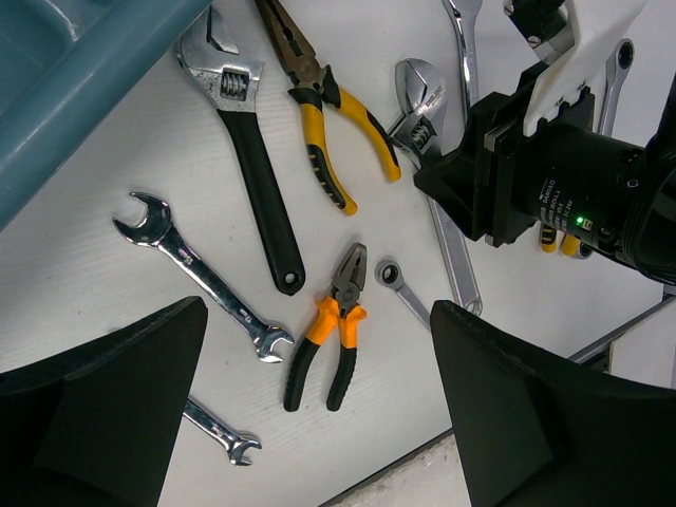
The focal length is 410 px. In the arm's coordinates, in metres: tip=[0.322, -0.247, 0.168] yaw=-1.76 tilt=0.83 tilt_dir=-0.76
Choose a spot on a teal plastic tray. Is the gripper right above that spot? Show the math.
Teal plastic tray: pixel (63, 95)
Spot straight below the gripper: (213, 245)
Gap right in the picture ≈ -0.073 m
Gap up in the picture ≈ 0.074 m
Picture right, in the arm's axes = (cos(yaw), sin(yaw)) = (cos(-1.76), sin(-1.76)) = (-0.188, -0.982)
Picture up, in the arm's axes = (-sin(yaw), cos(yaw)) = (0.982, -0.188)
Move = gap right * picture right + gap up * picture up = -0.073 * (-0.188, -0.982) + 0.074 * (0.982, -0.188) = (0.086, 0.058) m
Target = tip + move = (0.322, -0.247) + (0.086, 0.058) = (0.408, -0.189) m
Length of the move = sqrt(0.086^2 + 0.058^2) = 0.104 m
Lined up (within 0.02 m)? 0.104 >= 0.02, so no
